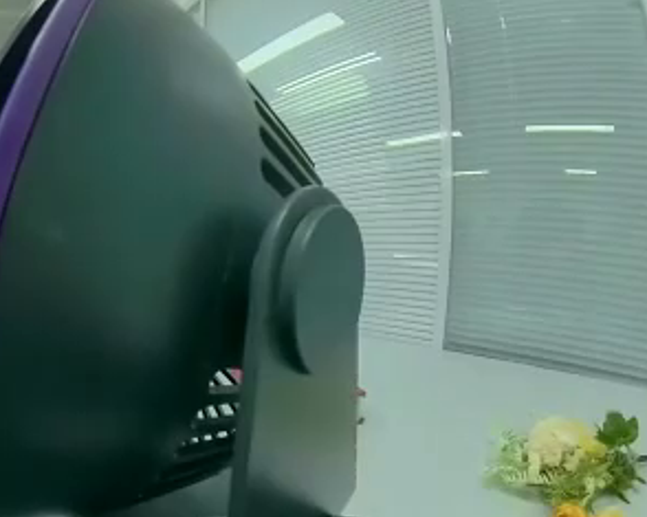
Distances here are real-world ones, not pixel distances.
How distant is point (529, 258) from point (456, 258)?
18.7cm

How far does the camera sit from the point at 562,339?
0.731 meters

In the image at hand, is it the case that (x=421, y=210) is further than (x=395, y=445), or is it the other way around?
(x=421, y=210)

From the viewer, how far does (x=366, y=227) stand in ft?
3.493

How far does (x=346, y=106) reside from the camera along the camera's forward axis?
1104 millimetres

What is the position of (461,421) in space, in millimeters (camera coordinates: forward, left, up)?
(466, -225, -244)

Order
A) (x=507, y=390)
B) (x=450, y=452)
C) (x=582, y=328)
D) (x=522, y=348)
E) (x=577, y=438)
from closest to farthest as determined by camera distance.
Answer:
(x=577, y=438) < (x=450, y=452) < (x=507, y=390) < (x=582, y=328) < (x=522, y=348)

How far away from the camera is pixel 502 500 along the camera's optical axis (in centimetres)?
27.7

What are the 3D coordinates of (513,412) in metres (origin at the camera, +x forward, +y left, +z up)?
(0.492, -0.334, -0.242)

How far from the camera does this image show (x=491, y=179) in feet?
2.796

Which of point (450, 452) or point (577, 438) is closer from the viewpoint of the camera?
point (577, 438)

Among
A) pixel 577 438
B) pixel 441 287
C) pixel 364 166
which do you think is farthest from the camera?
pixel 364 166

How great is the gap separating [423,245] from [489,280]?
0.204 meters

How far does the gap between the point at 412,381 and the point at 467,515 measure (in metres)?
0.385

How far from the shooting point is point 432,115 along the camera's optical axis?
0.937 meters

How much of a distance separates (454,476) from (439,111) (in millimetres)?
905

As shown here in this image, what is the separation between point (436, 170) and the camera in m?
0.932

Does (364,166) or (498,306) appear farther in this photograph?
(364,166)

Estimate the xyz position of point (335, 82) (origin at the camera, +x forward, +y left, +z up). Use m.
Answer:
(1.128, -0.047, 0.594)

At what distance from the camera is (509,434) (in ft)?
1.223

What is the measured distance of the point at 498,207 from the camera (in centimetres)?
84.2

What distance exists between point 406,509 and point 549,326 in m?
0.685

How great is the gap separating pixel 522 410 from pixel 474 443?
0.166m
